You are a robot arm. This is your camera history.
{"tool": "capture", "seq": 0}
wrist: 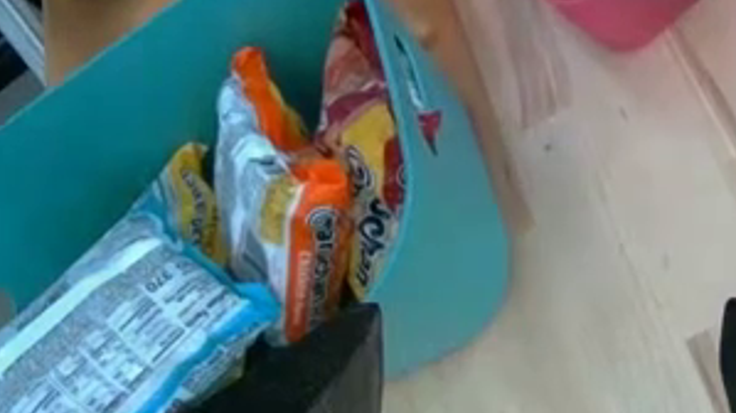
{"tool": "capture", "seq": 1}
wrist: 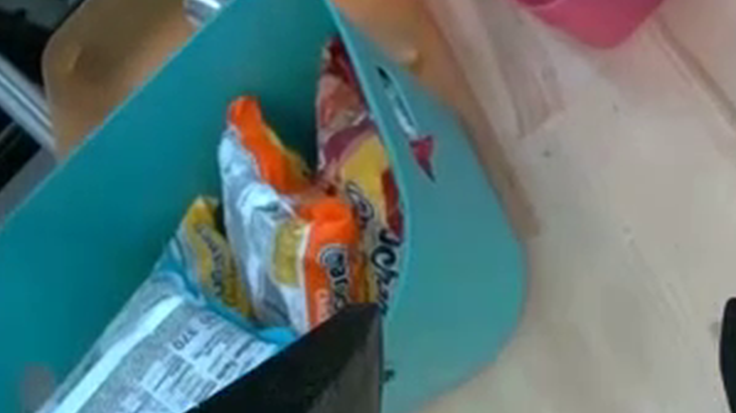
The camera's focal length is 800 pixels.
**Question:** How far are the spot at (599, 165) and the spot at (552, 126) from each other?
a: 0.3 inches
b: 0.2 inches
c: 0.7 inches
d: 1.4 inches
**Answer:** d

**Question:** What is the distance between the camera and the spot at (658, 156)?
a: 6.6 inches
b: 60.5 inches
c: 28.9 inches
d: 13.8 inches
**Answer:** d

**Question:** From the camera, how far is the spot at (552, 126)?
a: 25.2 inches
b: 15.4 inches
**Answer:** b

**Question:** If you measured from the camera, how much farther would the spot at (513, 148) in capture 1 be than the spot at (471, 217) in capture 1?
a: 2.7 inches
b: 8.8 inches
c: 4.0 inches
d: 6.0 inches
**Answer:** a

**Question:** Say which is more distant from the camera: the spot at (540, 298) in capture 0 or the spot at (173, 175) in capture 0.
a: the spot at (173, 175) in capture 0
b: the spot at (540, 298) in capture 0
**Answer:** a

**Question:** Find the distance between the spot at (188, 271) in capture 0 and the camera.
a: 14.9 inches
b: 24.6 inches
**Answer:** a

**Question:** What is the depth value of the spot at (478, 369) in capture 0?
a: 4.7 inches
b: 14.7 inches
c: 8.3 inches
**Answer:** b

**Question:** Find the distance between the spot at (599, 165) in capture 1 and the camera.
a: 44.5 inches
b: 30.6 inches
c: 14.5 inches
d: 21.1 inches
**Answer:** c

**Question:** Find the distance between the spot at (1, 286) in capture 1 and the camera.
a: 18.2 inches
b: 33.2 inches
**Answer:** a

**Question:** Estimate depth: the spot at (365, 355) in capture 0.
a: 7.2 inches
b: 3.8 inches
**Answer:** b

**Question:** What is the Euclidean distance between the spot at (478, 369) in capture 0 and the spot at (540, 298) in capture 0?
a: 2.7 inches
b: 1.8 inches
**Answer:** b

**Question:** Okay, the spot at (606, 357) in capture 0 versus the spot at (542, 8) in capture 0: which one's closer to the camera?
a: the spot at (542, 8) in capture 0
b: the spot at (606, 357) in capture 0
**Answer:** b

